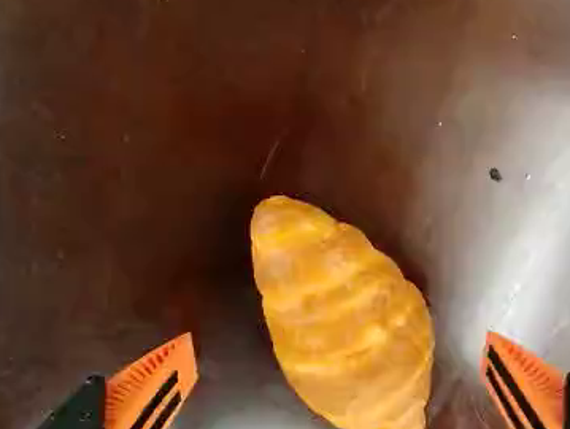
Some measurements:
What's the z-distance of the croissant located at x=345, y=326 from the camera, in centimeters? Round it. About 14 cm from the camera.
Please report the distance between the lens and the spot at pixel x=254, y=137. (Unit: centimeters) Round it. Around 16 cm.
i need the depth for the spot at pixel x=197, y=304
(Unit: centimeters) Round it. Somewhere near 18 cm.
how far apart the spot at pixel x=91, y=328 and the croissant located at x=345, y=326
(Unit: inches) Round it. Roughly 5 in in a straight line.
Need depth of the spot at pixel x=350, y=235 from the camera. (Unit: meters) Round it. Roughly 0.15 m from the viewpoint.
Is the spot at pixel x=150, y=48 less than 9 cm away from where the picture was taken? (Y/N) N.
